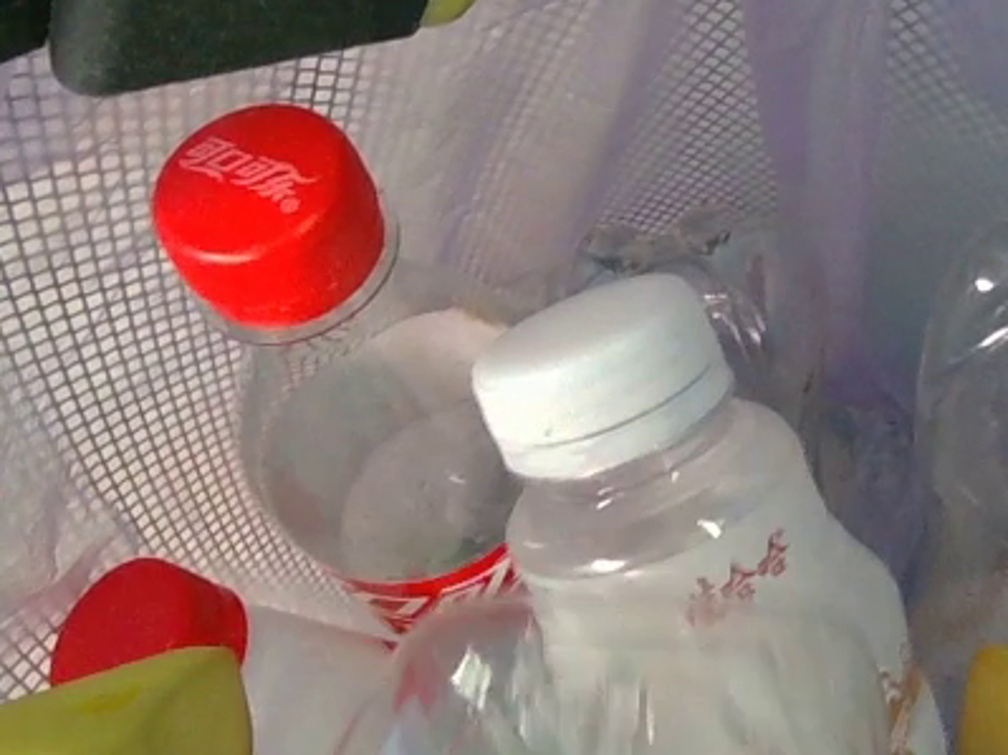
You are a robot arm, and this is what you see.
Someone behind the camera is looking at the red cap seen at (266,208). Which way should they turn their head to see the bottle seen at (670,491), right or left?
right
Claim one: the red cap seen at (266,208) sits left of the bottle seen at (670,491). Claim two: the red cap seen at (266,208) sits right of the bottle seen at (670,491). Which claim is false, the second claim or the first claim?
the second claim
